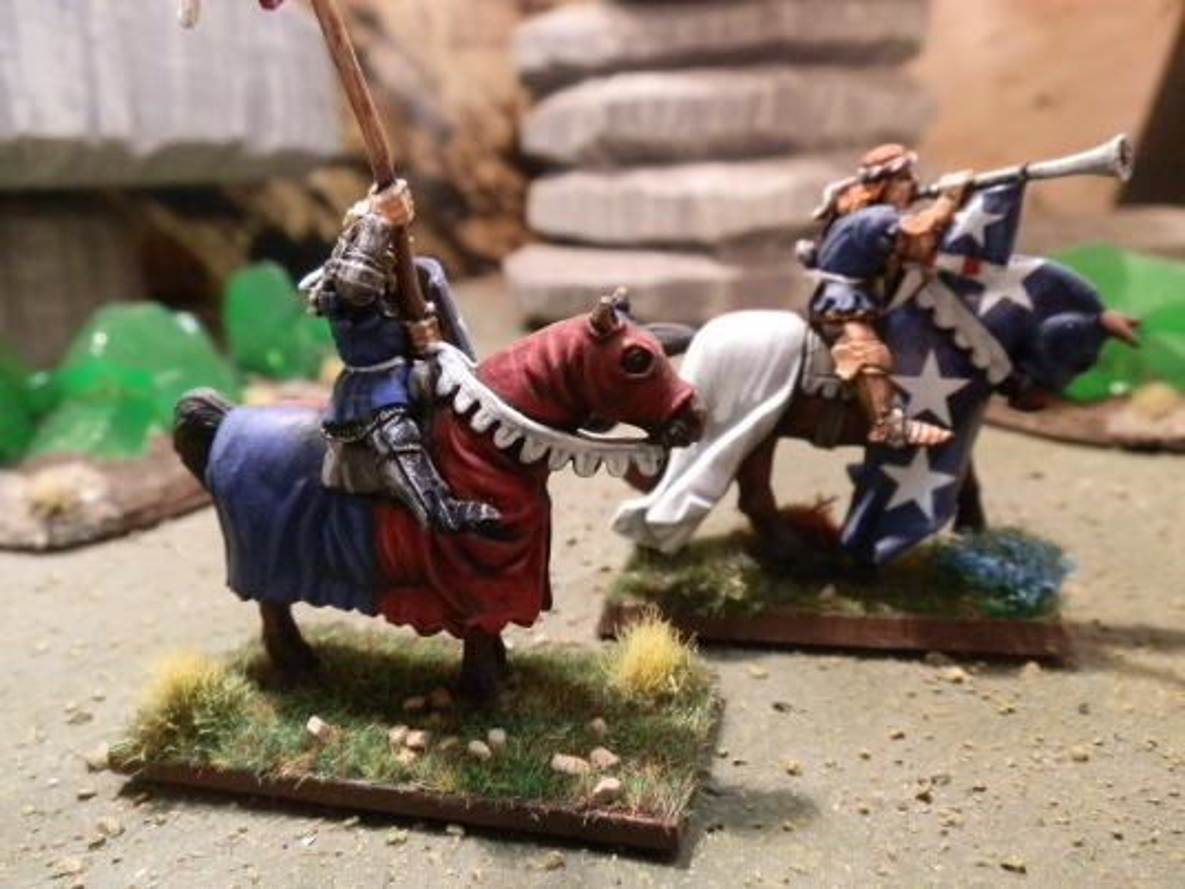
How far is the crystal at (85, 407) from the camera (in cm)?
20.0
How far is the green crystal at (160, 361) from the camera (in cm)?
22.2
